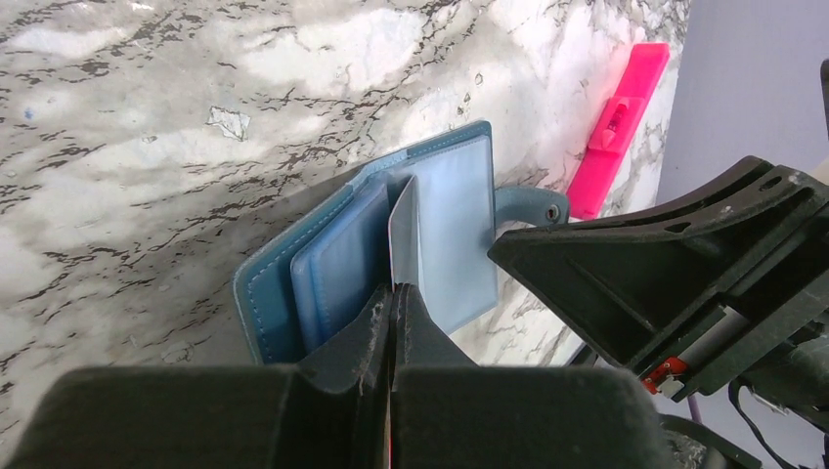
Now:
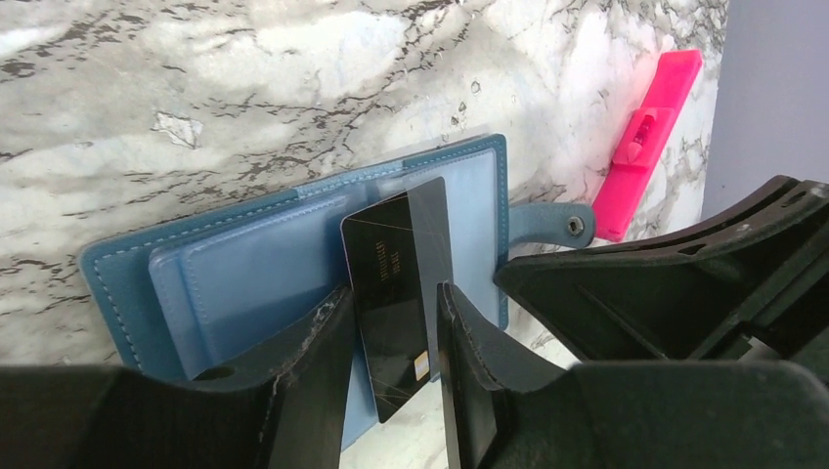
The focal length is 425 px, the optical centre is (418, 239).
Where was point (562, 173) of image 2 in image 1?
[546, 158]
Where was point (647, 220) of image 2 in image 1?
[613, 200]
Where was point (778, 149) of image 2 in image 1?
[726, 135]
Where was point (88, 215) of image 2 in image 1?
[152, 205]
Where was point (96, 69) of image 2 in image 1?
[161, 67]
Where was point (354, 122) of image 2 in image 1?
[376, 113]
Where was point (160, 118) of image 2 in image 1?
[214, 113]
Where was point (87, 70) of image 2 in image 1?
[153, 68]
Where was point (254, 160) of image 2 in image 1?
[292, 151]
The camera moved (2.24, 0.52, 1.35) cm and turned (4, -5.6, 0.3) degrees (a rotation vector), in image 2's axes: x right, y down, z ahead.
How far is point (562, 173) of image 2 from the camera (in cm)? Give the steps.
In image 1: (546, 158)
Lens distortion: small
With the camera's turn undone = (546, 158) rotated by (-4, 5.6, -0.3) degrees = (591, 185)
Parallax in x = 591 - 562 = 29 px
Pixels from centre = 591 - 418 = 173 px
Depth = (focal length · move right - pixels from centre · move ahead) / parallax = (425 · 2.24 - 173 · 1.35) / 29 = (952 - 233.55) / 29 = 718.45 / 29 = 24.8 cm
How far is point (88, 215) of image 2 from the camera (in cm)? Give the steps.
In image 1: (152, 205)
Lens distortion: small
With the camera's turn undone = (152, 205) rotated by (-4, 5.6, -0.3) degrees = (207, 237)
Parallax in x = 207 - 88 = 119 px
Pixels from centre = 207 - 418 = -211 px
Depth = (focal length · move right - pixels from centre · move ahead) / parallax = (425 · 2.24 - (-211) · 1.35) / 119 = (952 - (-284.85)) / 119 = 1236.85 / 119 = 10.4 cm
